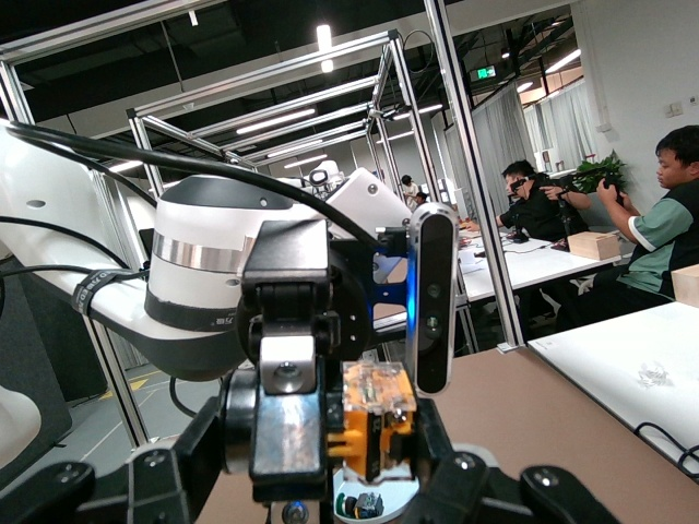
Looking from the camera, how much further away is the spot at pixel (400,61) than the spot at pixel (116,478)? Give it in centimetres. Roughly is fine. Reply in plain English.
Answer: Just about 169 centimetres.
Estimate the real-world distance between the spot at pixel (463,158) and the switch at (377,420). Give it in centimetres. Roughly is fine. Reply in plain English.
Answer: About 114 centimetres apart.
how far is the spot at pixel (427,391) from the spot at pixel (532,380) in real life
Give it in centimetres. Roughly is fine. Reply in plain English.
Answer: 91 centimetres or so.
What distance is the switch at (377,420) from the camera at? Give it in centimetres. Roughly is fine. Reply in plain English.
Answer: It's 13 centimetres away.
